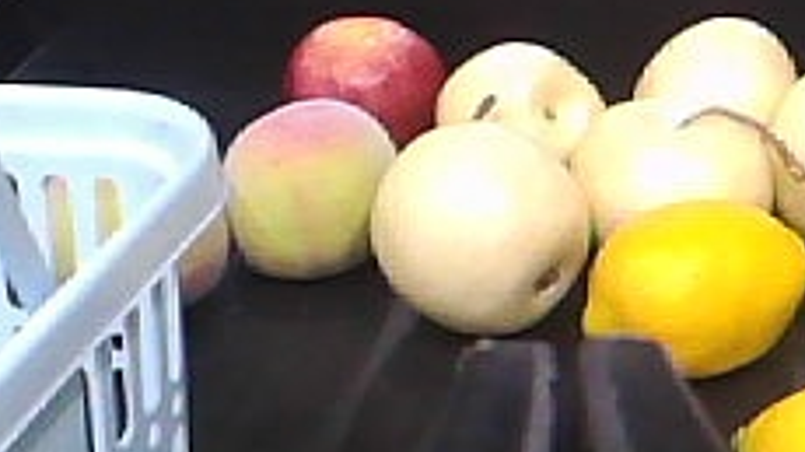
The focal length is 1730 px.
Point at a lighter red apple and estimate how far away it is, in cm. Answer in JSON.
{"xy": [306, 162], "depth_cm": 71.8}
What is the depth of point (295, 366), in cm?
67.5
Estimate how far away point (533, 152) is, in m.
0.684
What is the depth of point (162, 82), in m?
0.936
